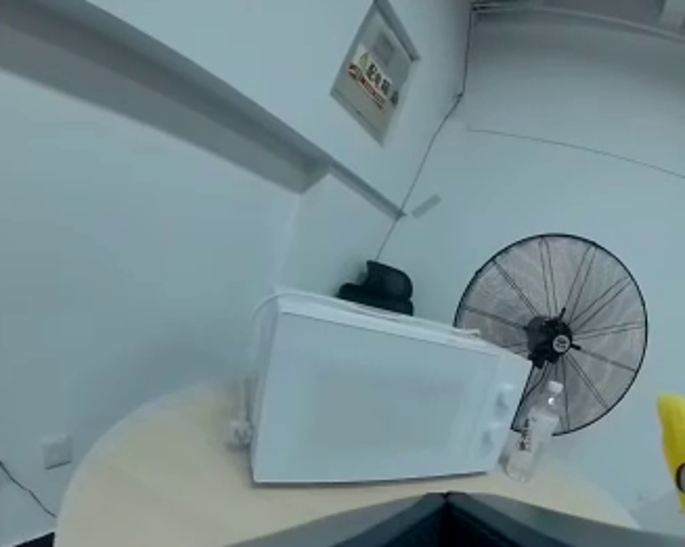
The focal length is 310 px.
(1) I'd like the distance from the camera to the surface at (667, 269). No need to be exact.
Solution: In this image, the depth of the surface at (667, 269) is roughly 1.1 m.
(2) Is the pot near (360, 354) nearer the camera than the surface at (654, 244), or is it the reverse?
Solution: I can't find the pot in this picture.
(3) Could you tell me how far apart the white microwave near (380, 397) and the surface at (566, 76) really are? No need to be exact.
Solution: The straight-line distance between the white microwave near (380, 397) and the surface at (566, 76) is 2.2 m.
